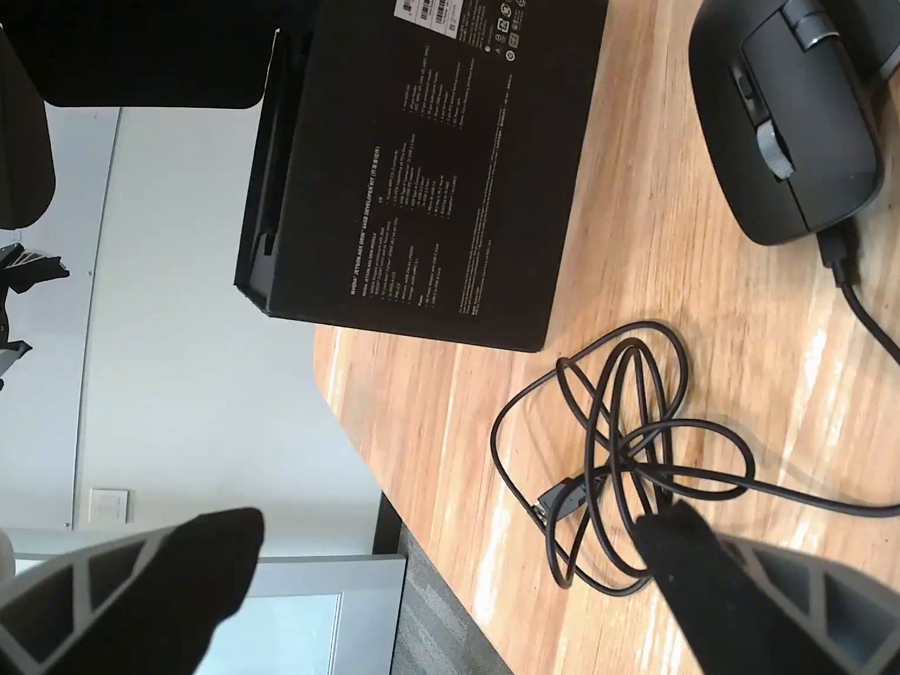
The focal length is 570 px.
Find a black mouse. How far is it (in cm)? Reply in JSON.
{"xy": [802, 27], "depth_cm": 15.4}
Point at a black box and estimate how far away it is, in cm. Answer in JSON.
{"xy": [418, 149], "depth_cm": 27.7}
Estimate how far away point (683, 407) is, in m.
0.23
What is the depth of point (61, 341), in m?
1.79
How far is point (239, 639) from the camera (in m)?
2.12
